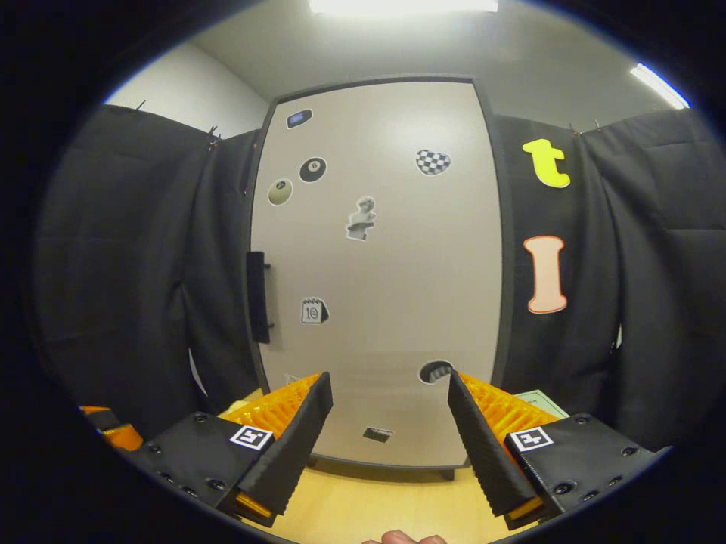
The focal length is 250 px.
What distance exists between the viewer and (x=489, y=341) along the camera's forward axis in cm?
26.9

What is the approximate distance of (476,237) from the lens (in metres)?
0.27

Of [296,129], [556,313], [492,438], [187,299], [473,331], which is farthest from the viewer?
[187,299]

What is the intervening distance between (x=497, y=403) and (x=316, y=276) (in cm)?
27.9

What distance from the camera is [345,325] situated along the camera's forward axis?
0.32m

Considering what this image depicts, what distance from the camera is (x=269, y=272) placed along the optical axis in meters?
0.35

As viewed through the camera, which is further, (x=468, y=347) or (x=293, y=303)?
(x=293, y=303)

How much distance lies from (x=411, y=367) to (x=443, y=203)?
0.820 ft

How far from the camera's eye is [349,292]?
31.6 cm

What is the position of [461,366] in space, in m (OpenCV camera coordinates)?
(0.129, 0.144, 0.279)

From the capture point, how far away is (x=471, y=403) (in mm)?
96

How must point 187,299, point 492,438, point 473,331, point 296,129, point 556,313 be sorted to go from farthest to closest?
point 187,299 > point 556,313 > point 296,129 > point 473,331 > point 492,438

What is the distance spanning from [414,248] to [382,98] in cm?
29.4

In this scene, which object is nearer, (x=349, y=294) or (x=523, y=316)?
(x=349, y=294)

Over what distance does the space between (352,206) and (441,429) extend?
40.5cm

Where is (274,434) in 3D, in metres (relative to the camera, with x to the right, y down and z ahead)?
(-0.040, 0.076, 0.074)

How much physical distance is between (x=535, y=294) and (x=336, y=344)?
862 mm

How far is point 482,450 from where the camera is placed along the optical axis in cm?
6.4

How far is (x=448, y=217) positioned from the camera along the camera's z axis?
28.0cm

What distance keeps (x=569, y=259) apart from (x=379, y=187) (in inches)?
36.43

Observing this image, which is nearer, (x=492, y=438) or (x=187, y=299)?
(x=492, y=438)

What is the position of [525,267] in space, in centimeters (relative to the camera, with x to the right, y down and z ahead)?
(65.8, -2.3, 81.5)

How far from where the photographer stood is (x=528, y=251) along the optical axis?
815mm
